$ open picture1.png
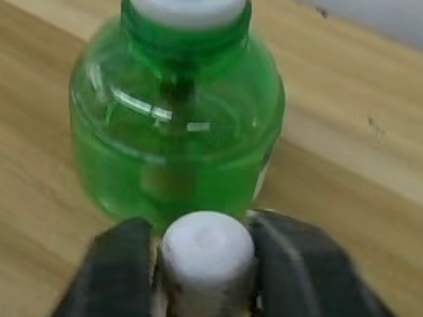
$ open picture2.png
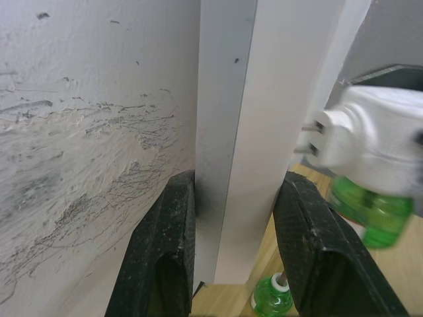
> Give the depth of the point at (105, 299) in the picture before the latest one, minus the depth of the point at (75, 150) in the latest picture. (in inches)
-1.2
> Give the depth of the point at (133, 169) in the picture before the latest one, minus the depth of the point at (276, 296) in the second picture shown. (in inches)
-6.5
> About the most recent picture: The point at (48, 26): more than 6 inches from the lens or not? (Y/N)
N
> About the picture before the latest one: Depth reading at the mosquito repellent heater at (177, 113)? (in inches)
4.4
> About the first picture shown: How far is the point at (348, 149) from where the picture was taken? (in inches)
6.4
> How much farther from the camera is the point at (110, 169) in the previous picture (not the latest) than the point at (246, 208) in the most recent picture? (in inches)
1.4
